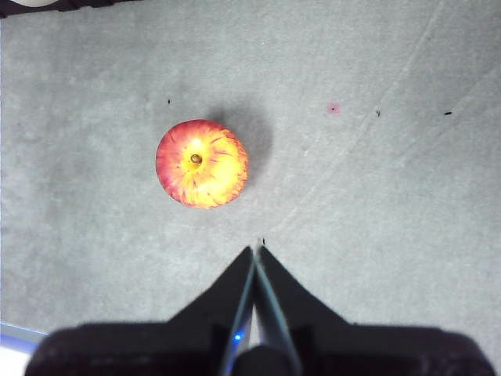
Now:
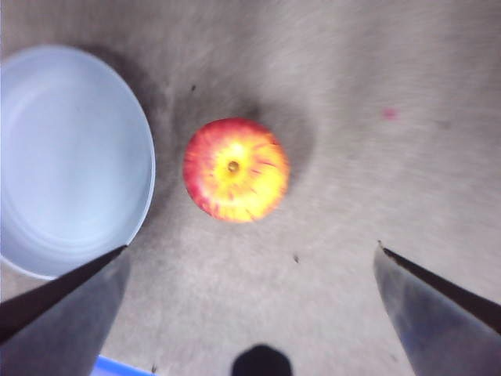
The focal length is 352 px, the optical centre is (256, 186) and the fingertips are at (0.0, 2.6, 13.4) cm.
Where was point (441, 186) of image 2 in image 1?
[378, 166]
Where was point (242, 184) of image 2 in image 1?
[203, 171]
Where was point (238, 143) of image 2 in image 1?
[198, 139]
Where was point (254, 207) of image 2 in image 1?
[214, 190]
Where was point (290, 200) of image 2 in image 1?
[254, 190]
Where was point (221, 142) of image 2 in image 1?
[185, 139]
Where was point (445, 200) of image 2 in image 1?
[382, 178]
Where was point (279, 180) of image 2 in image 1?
[235, 167]
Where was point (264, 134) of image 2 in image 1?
[221, 130]
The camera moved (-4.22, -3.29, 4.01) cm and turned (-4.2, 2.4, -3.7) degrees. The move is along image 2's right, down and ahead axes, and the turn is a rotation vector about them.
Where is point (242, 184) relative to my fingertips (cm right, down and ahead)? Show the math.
Match in image 1: (203, 171)
Lens distortion: small
Corrected for the turn = (203, 171) rotated by (4.2, -2.4, 3.7) degrees = (189, 141)
Disparity in x = 189 - 242 = -53 px
Pixels from centre = 189 - 256 = -67 px
Depth = (focal length * move right - pixels from centre * move ahead) / disparity = (352 * (-4.22) - (-67) * 4.01) / (-53) = (-1485.44 - (-268.67)) / (-53) = -1216.77 / (-53) = 23.0 cm
Right of the camera = (x - centre x) * depth / focal length = (242 - 256) * 23.0 / 352 = -0.9 cm
Down from the camera = (y - centre y) * depth / focal length = (184 - 186) * 23.0 / 352 = -0.1 cm
Offset = (right, down, depth) - fingertips = (-0.9, -0.1, 23.0) - (0.0, 2.6, 13.4) = (-0.9, -2.7, 9.6) cm
If I closed now, would that point be between the fingertips? no
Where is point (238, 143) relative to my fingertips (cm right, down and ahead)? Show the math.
Match in image 1: (198, 139)
Lens distortion: small
Corrected for the turn = (198, 139) rotated by (4.2, -2.4, 3.7) degrees = (186, 108)
Disparity in x = 186 - 238 = -52 px
Pixels from centre = 186 - 256 = -70 px
Depth = (focal length * move right - pixels from centre * move ahead) / disparity = (352 * (-4.22) - (-70) * 4.01) / (-52) = (-1485.44 - (-280.7)) / (-52) = -1204.74 / (-52) = 23.2 cm
Right of the camera = (x - centre x) * depth / focal length = (238 - 256) * 23.2 / 352 = -1.2 cm
Down from the camera = (y - centre y) * depth / focal length = (143 - 186) * 23.2 / 352 = -2.8 cm
Offset = (right, down, depth) - fingertips = (-1.2, -2.8, 23.2) - (0.0, 2.6, 13.4) = (-1.2, -5.4, 9.8) cm
If I closed now, would that point be between the fingertips? no
